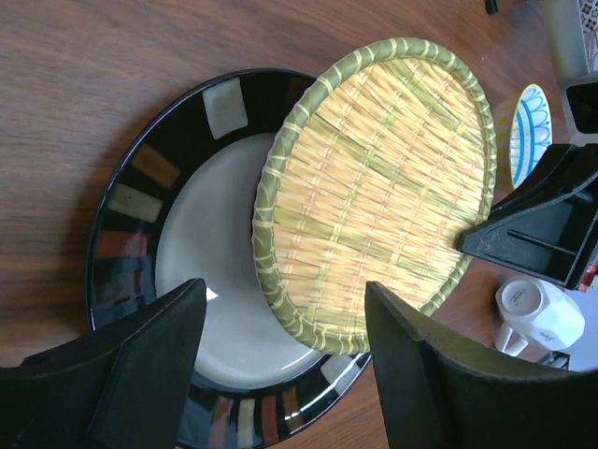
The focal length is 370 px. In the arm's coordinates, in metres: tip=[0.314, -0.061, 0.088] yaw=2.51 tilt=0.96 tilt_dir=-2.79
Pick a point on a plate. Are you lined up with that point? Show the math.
Plate: pixel (173, 224)
Going straight down, the gripper lands at: (255, 277)
Offset right in the picture ≈ -0.022 m
Offset up in the picture ≈ 0.023 m
Picture right, in the arm's axes = (cos(yaw), sin(yaw)) = (cos(2.51), sin(2.51)) = (-0.807, 0.590)
Picture up, in the arm's axes = (-sin(yaw), cos(yaw)) = (-0.590, -0.807)
Move = offset right * picture right + offset up * picture up = -0.022 * (-0.807, 0.590) + 0.023 * (-0.590, -0.807) = (0.004, -0.032) m
Target = tip + move = (0.314, -0.061) + (0.004, -0.032) = (0.318, -0.093) m
Distance to move = sqrt(0.004^2 + (-0.032)^2) = 0.032 m
Lined up (within 0.02 m)? 0.032 >= 0.02, so no
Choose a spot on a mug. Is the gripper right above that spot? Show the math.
Mug: pixel (545, 318)
Going straight down, the gripper lands at: (255, 277)
Offset right in the picture ≈ 0.407 m
Offset up in the picture ≈ -0.107 m
Picture right, in the arm's axes = (cos(yaw), sin(yaw)) = (cos(2.51), sin(2.51)) = (-0.807, 0.590)
Picture up, in the arm's axes = (-sin(yaw), cos(yaw)) = (-0.590, -0.807)
Move = offset right * picture right + offset up * picture up = 0.407 * (-0.807, 0.590) + (-0.107) * (-0.590, -0.807) = (-0.265, 0.326) m
Target = tip + move = (0.314, -0.061) + (-0.265, 0.326) = (0.049, 0.265) m
Distance to move = sqrt((-0.265)^2 + 0.326^2) = 0.420 m
Lined up (within 0.02 m)? 0.420 >= 0.02, so no
